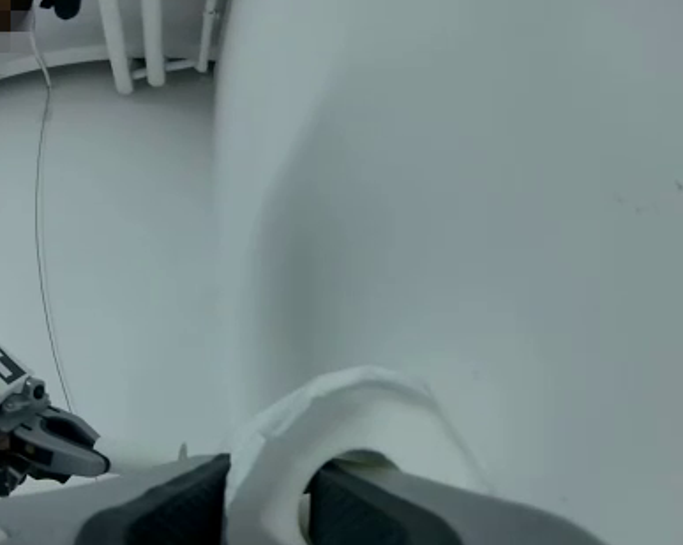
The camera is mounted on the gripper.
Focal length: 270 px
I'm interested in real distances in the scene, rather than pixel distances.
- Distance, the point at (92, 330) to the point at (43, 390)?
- around 39.5 inches
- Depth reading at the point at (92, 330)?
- around 32.0 inches
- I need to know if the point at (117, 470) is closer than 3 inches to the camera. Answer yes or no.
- no
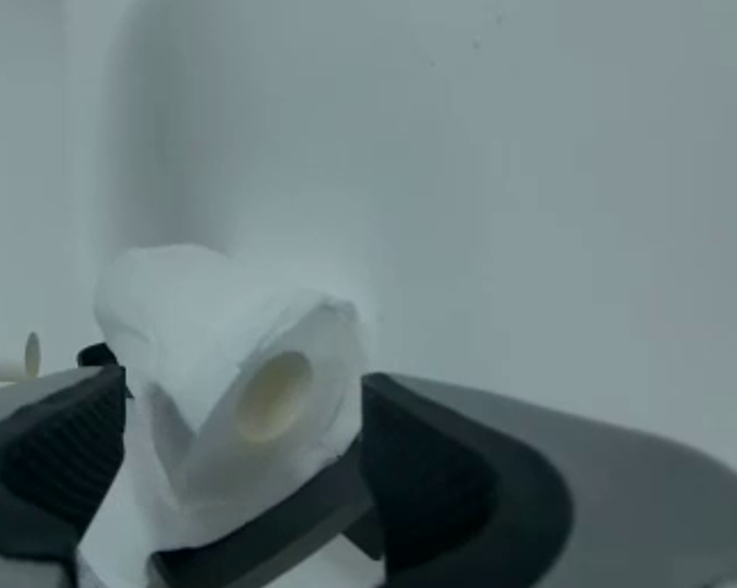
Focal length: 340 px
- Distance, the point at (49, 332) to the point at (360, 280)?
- around 51.5 inches
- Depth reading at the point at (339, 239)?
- around 6.2 inches
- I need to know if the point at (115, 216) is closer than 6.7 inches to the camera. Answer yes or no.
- no
